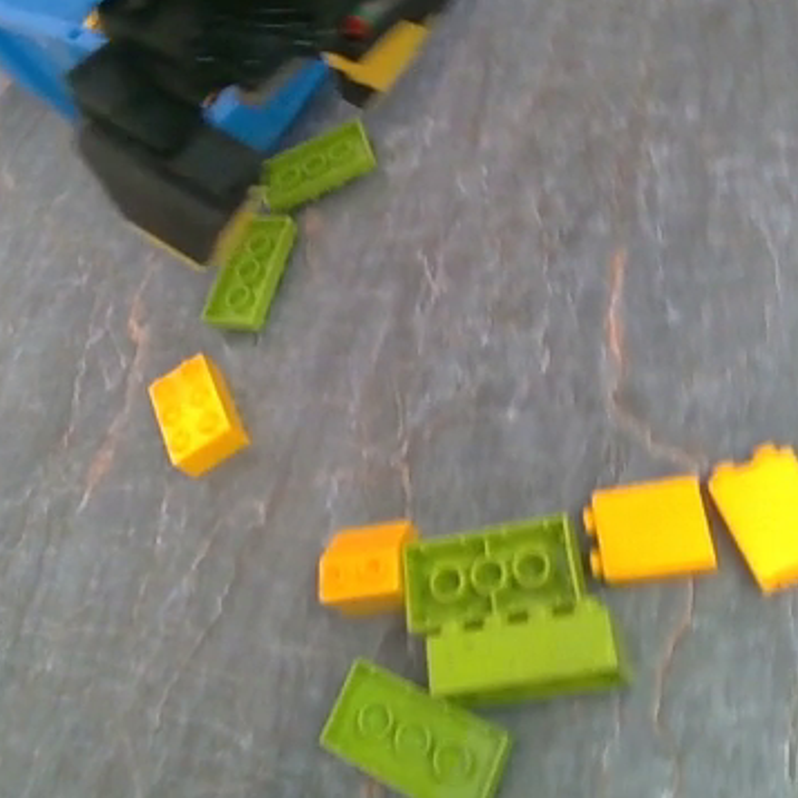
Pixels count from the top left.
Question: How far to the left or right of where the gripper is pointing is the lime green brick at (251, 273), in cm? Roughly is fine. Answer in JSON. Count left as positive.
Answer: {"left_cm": 8}

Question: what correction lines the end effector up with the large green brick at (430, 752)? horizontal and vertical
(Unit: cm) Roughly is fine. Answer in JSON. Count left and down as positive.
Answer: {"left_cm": -1, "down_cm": 20}

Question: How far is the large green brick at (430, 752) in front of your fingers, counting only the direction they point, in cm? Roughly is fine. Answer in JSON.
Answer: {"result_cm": 13}

